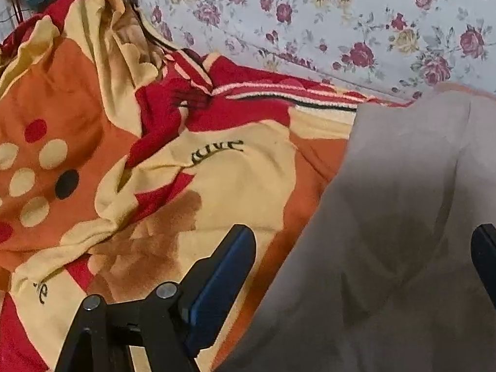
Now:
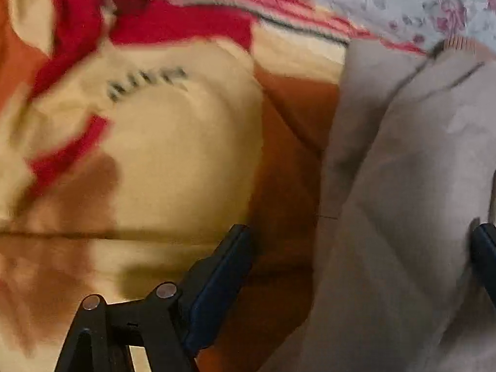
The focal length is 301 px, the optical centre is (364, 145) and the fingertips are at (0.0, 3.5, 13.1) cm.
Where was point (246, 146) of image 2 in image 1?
[285, 183]
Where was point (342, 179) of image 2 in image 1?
[346, 196]
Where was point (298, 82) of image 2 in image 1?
[322, 141]
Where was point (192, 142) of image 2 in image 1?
[249, 182]
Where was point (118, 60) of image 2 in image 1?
[195, 138]
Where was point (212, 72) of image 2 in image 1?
[261, 140]
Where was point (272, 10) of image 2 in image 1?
[303, 96]
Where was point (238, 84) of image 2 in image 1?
[279, 146]
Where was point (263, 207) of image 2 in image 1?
[298, 223]
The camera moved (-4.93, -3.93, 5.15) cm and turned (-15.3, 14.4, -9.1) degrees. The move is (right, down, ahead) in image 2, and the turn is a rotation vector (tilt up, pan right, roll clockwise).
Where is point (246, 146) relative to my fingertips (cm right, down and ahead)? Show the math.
Match in image 1: (285, 183)
Lens distortion: small
Without the rotation = (285, 183) rotated by (15.3, -14.4, 9.1) degrees = (196, 81)
Shift in y = 81 - 146 = -65 px
Pixels from centre = 81 - 145 = -64 px
Depth = (focal length · move down - pixels from centre · move ahead) / shift = (301 · (-3.93) - (-64) · 5.15) / (-65) = (-1182.93 - (-329.6)) / (-65) = -853.33 / (-65) = 13.1 cm
Right of the camera ≈ -5.4 cm
Down from the camera ≈ 0.0 cm
Offset = (right, down, depth) - fingertips = (-5.4, 0.0, 13.1) - (0.0, 3.5, 13.1) = (-5.4, -3.5, 0.0) cm
Between the fingers? no
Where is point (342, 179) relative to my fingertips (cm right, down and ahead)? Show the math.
Match in image 1: (346, 196)
Lens distortion: small
Without the rotation = (346, 196) rotated by (15.3, -14.4, 9.1) degrees = (266, 106)
Shift in x = 266 - 342 = -76 px
Pixels from centre = 266 - 364 = -98 px
Depth = (focal length · move right - pixels from centre · move ahead) / shift = (301 · (-4.93) - (-98) · 5.15) / (-76) = (-1483.93 - (-504.7)) / (-76) = -979.23 / (-76) = 12.9 cm
Right of the camera = (x - centre x) · depth / focal length = (342 - 364) · 12.9 / 301 = -0.9 cm
Down from the camera = (y - centre y) · depth / focal length = (179 - 145) · 12.9 / 301 = 1.5 cm
Offset = (right, down, depth) - fingertips = (-0.9, 1.5, 12.9) - (0.0, 3.5, 13.1) = (-0.9, -2.0, -0.2) cm
Between the fingers? no
